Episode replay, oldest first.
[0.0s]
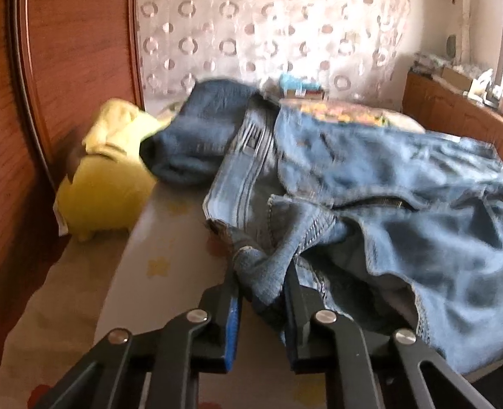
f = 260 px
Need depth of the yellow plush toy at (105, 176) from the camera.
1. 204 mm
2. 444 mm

2

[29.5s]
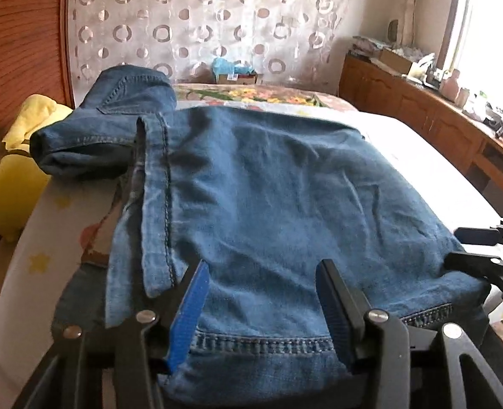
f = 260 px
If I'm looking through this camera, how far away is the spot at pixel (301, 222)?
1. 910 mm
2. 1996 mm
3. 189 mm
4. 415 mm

3

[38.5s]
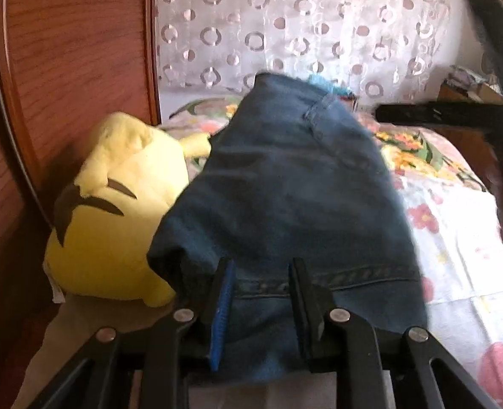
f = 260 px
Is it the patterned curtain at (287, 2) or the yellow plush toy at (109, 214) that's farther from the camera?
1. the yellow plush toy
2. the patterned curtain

2

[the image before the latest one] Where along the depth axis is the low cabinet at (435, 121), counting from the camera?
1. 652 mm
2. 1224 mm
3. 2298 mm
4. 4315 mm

2

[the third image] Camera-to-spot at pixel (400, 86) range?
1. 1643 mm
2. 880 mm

1

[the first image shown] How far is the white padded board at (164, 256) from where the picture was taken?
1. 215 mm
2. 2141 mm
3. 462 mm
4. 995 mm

1

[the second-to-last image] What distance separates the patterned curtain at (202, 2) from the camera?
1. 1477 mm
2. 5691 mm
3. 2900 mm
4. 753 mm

1

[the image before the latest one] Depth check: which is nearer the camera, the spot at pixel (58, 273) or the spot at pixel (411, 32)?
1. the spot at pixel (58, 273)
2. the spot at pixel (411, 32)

1

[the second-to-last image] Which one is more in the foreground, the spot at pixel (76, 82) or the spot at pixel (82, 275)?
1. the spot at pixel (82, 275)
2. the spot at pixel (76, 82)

1

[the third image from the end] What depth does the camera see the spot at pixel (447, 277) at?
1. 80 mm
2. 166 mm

2

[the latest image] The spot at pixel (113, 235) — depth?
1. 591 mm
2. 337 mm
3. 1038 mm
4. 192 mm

2

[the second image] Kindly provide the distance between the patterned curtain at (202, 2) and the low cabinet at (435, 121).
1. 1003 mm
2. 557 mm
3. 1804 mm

3

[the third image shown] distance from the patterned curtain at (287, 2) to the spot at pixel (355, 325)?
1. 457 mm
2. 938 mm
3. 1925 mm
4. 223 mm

3

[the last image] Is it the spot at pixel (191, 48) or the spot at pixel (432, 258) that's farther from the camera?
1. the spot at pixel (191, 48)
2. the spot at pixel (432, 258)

1

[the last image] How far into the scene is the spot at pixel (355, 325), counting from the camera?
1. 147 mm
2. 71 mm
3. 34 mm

2

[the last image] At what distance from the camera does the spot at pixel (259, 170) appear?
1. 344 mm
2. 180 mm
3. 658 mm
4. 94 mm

2

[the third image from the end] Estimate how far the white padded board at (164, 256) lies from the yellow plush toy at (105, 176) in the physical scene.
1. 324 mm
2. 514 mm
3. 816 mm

1

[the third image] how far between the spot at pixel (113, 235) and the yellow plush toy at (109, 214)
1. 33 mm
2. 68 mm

1

